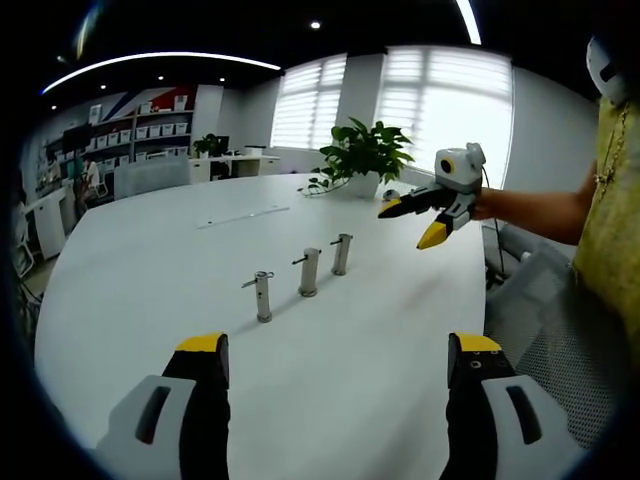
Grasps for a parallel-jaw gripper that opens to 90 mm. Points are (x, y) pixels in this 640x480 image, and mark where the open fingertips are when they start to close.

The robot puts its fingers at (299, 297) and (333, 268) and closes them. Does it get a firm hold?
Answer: No

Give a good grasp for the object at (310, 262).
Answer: [[286, 267], [332, 277]]

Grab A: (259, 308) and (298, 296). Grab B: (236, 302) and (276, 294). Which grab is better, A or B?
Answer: B

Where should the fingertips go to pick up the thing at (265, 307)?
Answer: [[230, 298], [283, 296]]

